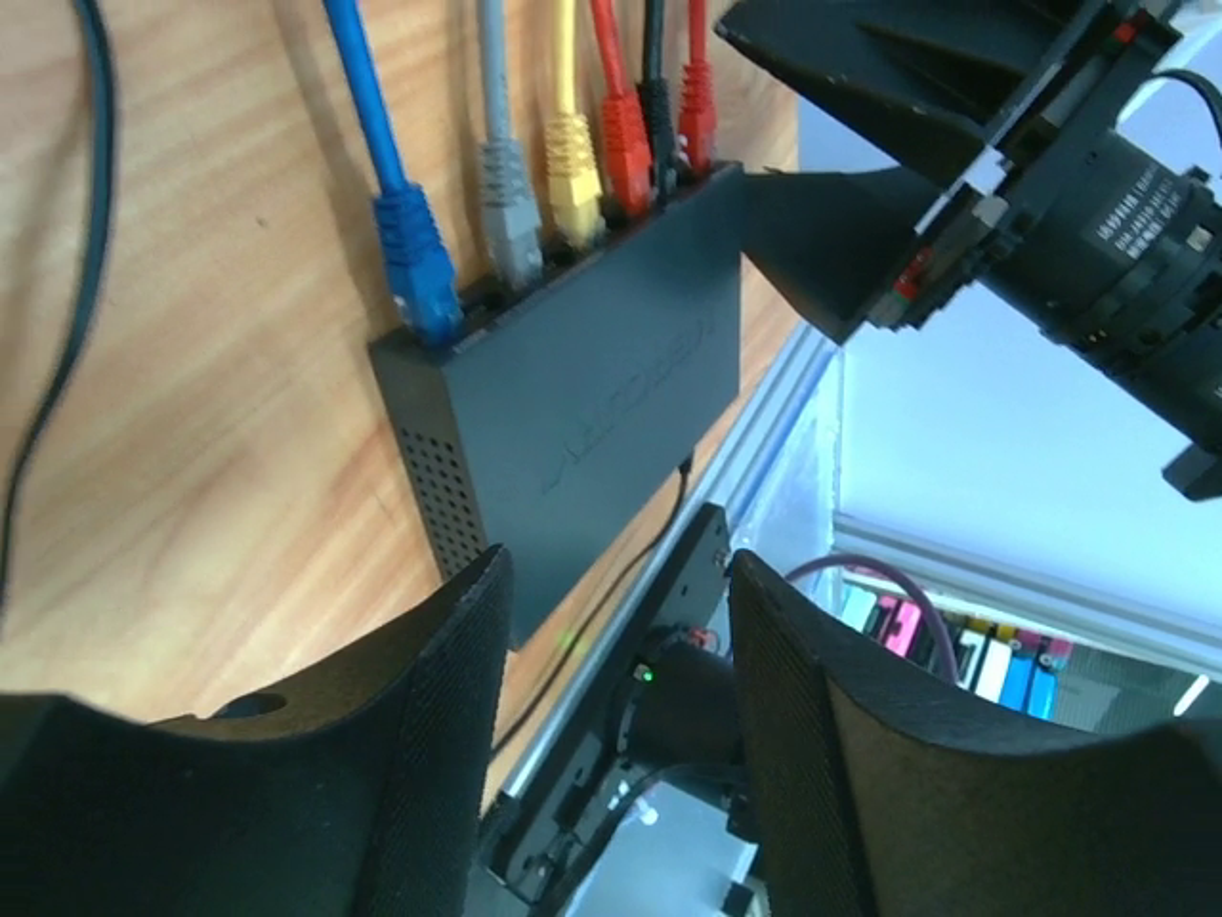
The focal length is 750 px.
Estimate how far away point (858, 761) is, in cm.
6.7
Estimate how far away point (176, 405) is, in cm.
14.1
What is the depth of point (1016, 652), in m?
3.69
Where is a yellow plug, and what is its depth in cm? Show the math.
Pixel: (575, 186)
Opposite edges: (568, 113), (580, 250)
Size in pixels = √((580 − 568)² + (250 − 113)²) = 138 px
Real size ≈ 3.7 cm
Distance = focal length × real size ÷ size in pixels = 750 × 3.7 ÷ 138 = 20.1 cm
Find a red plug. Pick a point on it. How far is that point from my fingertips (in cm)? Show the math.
Where the fingertips would meet: pixel (618, 566), depth ≈ 14.9 cm
Red plug: pixel (625, 144), depth ≈ 21.9 cm
Forward = object depth − fingertip depth = 21.9 − 14.9 = 7.0 cm
Right of the fingertips ≈ 0.2 cm
Down from the fingertips ≈ -11.5 cm
Total distance = √(forward² + right² + down²) = √(7.0² + 0.2² + (-11.5)²) = 13.5 cm
